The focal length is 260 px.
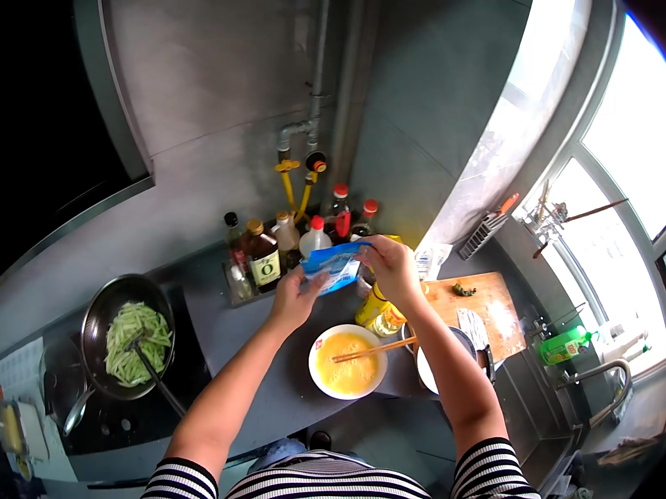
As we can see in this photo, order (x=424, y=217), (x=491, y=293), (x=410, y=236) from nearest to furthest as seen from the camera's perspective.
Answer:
1. (x=424, y=217)
2. (x=410, y=236)
3. (x=491, y=293)

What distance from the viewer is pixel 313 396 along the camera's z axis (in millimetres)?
587

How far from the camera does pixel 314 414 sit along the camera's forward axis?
1.842ft

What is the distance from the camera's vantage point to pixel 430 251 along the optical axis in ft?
2.422

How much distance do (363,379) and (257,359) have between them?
379 mm

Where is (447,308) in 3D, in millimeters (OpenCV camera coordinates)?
(371, 185, 752)

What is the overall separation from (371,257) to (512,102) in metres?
0.837

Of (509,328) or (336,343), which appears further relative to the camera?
(509,328)

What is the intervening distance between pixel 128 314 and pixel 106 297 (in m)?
0.091

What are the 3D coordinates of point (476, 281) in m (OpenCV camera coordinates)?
(0.516, 0.110, 0.816)

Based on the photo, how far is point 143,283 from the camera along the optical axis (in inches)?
22.13

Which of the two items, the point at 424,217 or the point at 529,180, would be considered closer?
the point at 424,217

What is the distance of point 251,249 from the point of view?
0.577 m

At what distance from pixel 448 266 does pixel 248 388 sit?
32.34 inches

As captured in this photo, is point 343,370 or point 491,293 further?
point 491,293

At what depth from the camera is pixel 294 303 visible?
1.286ft

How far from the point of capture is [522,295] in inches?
32.77

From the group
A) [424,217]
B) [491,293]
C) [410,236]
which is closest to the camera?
[424,217]

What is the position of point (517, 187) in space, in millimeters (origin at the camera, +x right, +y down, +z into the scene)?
(696, -236, 759)

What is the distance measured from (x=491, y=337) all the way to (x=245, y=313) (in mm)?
818

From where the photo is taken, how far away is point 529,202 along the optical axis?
2.616 feet

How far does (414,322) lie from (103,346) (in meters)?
0.781

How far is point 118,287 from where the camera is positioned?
0.535 m
